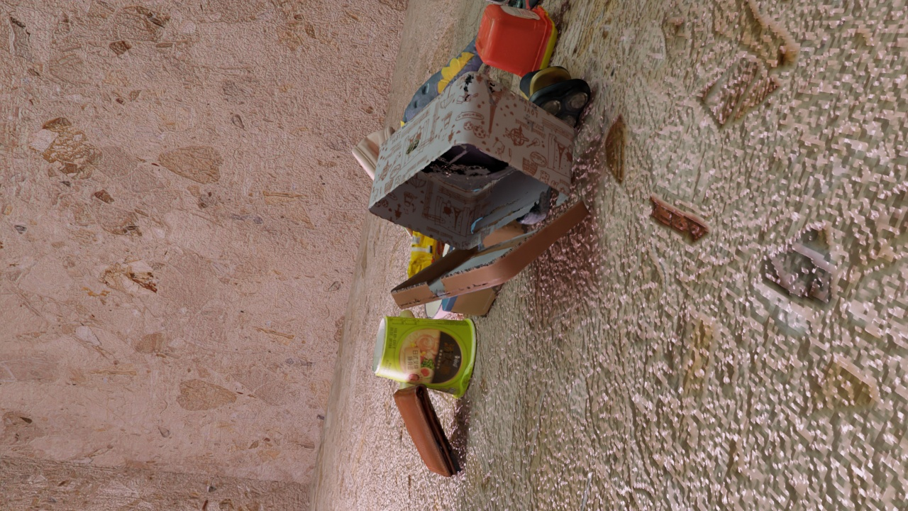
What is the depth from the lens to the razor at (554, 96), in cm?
69.0
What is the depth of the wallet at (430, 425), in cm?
86.1
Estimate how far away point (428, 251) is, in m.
0.882
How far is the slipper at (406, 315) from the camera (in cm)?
115.0
